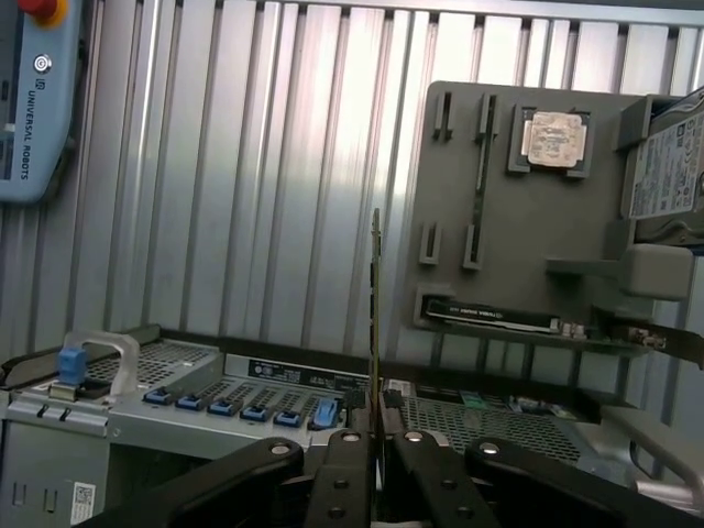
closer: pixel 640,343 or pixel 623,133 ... pixel 640,343
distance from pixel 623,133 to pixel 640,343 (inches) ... 7
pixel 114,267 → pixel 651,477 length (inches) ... 18
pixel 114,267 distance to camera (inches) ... 16
